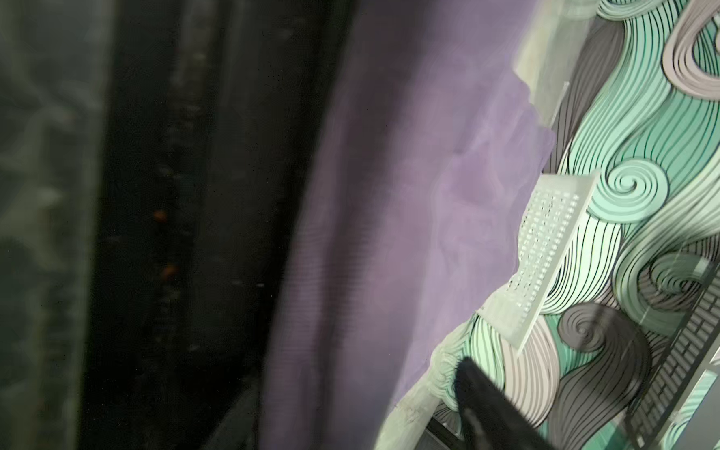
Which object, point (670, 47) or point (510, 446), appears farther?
point (670, 47)

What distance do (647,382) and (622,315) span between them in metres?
0.116

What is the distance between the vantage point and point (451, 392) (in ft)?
2.624

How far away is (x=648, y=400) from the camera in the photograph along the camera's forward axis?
21.06 inches

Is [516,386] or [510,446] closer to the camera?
[510,446]

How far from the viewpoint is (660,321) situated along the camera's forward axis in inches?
22.38

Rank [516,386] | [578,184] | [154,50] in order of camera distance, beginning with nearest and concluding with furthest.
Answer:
[154,50], [578,184], [516,386]

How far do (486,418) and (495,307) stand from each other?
509 millimetres

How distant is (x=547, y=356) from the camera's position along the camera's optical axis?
0.671 metres

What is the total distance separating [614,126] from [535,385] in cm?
58.0

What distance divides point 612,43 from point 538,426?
0.828m

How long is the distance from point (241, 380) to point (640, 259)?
0.791m

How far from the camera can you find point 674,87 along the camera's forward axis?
54.0 cm

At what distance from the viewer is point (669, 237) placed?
557mm

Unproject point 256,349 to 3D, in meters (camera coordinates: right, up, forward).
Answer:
(-0.034, -0.038, 0.089)

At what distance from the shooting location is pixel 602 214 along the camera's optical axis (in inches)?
23.88

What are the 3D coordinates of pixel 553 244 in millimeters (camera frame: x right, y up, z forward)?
(328, -29, 475)

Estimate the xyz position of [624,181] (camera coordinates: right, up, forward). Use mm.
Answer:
(556, 85, 586)

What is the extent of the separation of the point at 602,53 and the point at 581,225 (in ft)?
1.134

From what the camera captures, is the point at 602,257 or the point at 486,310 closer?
the point at 486,310

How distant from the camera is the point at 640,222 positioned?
0.578 m

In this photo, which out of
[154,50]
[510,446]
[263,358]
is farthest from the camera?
[263,358]

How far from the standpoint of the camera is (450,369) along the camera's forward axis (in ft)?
2.653
